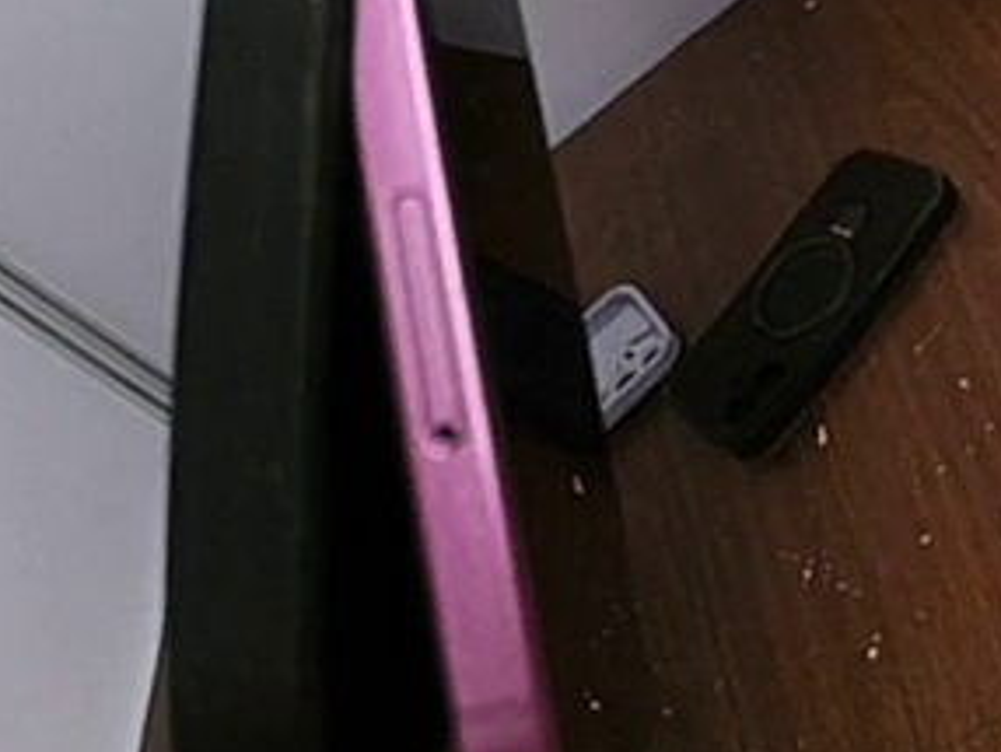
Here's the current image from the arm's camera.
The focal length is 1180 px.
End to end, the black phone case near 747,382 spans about 150 mm.
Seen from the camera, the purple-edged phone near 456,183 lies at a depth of 90 mm.
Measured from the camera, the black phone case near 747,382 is 489 mm away.
